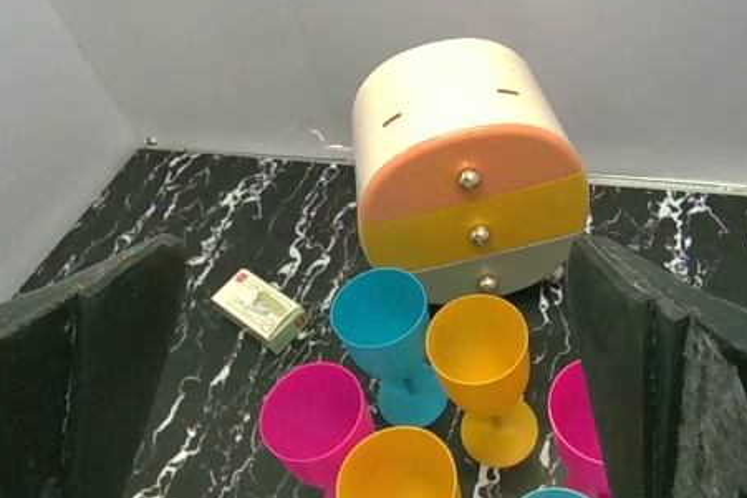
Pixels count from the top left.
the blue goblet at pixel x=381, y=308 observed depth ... 61 cm.
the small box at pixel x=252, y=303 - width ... 6 cm.
